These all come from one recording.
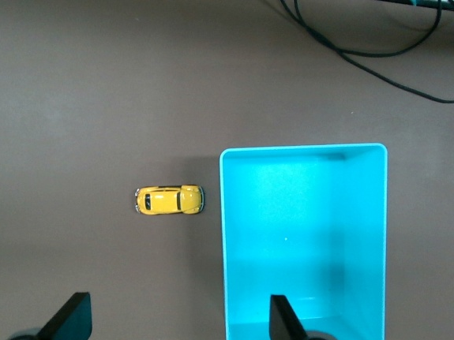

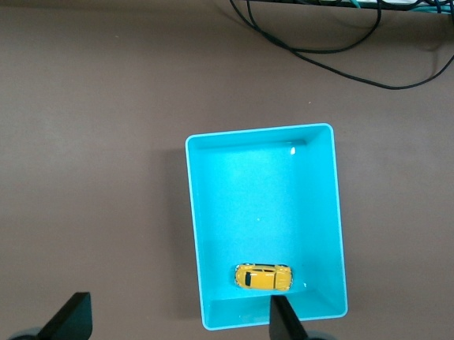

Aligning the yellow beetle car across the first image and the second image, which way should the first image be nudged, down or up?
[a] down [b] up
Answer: a
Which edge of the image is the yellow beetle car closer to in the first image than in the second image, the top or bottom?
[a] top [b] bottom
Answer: a
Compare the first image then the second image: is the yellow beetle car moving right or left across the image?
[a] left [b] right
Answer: b
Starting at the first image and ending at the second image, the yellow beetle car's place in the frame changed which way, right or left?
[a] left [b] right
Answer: b
